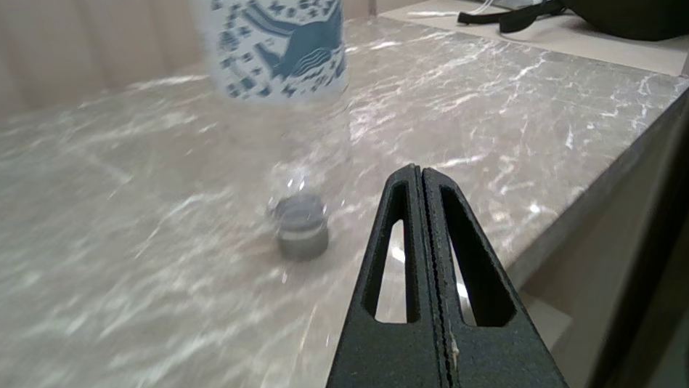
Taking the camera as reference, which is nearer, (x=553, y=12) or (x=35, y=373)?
(x=35, y=373)

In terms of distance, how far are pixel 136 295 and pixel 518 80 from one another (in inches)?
17.46

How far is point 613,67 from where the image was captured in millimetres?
543

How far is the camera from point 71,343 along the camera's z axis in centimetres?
25.8

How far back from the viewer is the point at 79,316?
0.274m

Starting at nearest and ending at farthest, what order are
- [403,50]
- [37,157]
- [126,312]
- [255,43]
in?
[255,43]
[126,312]
[37,157]
[403,50]

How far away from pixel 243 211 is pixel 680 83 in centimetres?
48.7

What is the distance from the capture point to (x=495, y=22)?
72.9 cm

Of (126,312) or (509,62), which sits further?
(509,62)

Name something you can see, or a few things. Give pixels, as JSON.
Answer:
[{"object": "clear bottle", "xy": [292, 81]}]

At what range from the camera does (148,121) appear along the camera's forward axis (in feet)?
1.619

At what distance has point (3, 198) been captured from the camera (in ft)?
1.274

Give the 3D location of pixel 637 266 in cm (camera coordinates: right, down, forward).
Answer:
(41.7, 10.3, 64.4)

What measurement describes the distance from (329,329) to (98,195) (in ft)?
0.775

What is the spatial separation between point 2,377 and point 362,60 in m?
0.490

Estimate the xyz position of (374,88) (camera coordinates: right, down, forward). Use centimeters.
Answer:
(3.4, -11.7, 53.2)

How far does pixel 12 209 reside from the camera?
37.3 centimetres

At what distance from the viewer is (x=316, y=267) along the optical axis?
0.964ft
